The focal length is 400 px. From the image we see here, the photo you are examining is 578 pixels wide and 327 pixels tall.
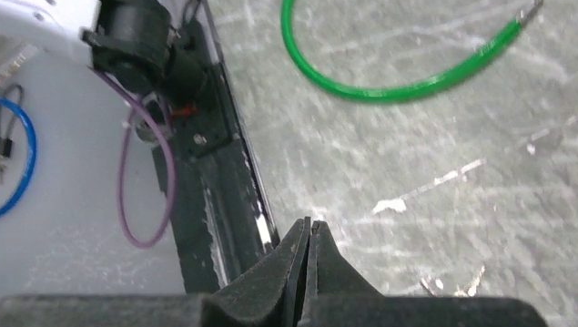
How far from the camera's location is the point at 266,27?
19.96 inches

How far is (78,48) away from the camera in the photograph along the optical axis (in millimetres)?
395

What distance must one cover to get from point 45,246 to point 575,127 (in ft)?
2.166

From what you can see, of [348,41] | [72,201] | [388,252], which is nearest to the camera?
[388,252]

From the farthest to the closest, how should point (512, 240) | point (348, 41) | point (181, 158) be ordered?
point (181, 158) > point (348, 41) > point (512, 240)

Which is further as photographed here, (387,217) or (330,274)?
(387,217)

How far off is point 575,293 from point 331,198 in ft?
0.740

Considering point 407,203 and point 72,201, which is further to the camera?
point 72,201

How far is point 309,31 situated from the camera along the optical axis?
1.555ft

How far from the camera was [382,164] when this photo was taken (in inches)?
15.21

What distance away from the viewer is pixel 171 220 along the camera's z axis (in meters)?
0.485

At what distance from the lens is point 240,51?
516 mm

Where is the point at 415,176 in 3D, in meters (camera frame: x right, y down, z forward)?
(0.121, 0.012, 0.368)

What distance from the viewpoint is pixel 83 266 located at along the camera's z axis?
536mm

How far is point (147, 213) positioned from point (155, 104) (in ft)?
0.456

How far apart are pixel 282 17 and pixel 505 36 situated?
255 mm

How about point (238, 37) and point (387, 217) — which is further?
point (238, 37)

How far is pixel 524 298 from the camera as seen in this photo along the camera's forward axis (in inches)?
11.77

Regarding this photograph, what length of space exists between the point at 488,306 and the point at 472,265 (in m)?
0.334

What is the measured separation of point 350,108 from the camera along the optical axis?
420 millimetres

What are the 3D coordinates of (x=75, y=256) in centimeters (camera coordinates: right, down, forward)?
(-28.4, 12.4, 54.9)

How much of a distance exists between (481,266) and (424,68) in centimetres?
20.0

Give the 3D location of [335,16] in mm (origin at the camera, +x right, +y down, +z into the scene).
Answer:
(55, -170, 462)
